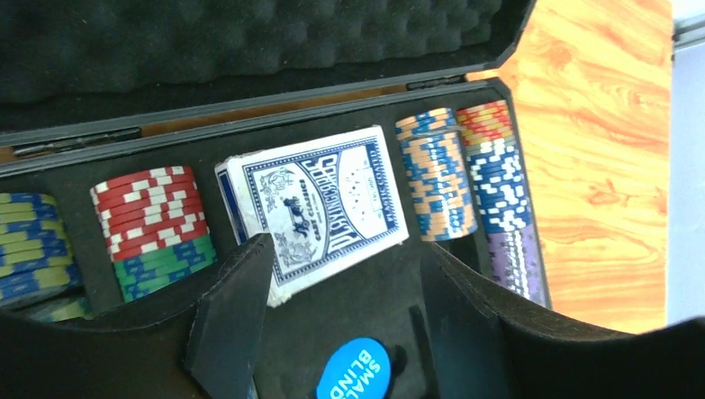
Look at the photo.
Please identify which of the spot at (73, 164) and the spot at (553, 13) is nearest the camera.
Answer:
The nearer to the camera, of the spot at (73, 164) and the spot at (553, 13), is the spot at (73, 164).
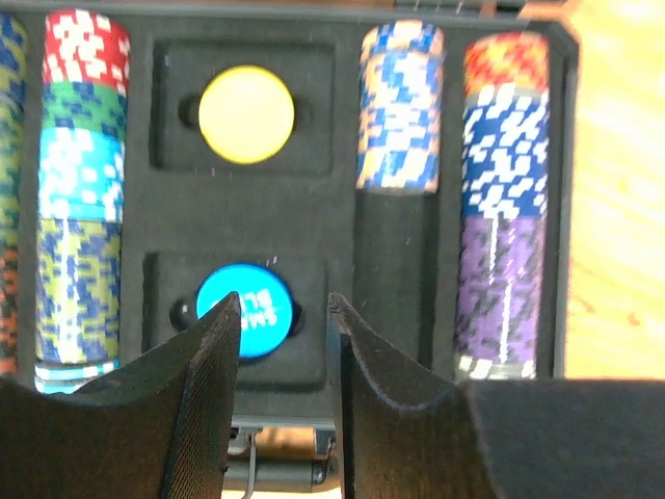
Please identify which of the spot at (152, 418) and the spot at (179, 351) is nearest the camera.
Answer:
The nearer to the camera, of the spot at (152, 418) and the spot at (179, 351), is the spot at (152, 418).
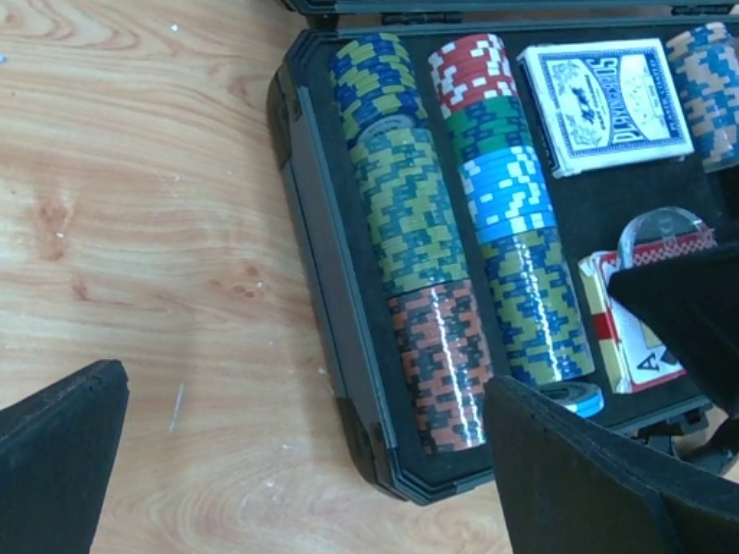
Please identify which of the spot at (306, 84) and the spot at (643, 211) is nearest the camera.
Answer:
The nearer to the camera, of the spot at (306, 84) and the spot at (643, 211), is the spot at (306, 84).
